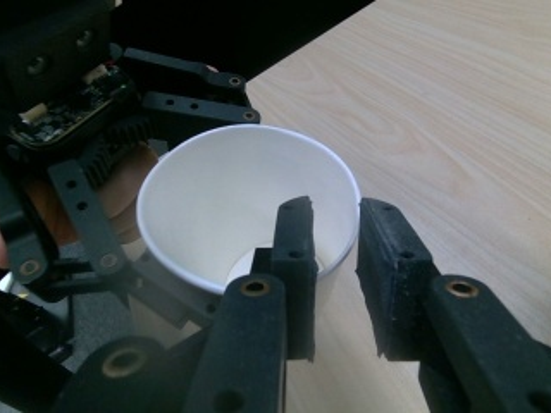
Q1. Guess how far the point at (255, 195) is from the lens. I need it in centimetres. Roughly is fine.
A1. Roughly 16cm.

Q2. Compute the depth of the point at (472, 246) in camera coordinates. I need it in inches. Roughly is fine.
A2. That's 9in.

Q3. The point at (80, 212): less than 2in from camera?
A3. no

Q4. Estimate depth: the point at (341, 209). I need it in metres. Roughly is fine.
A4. It's roughly 0.12m from the lens.

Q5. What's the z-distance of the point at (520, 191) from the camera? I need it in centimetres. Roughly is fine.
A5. Roughly 23cm from the viewpoint.

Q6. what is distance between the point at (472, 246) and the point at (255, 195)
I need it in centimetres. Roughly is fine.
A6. Approximately 14cm.

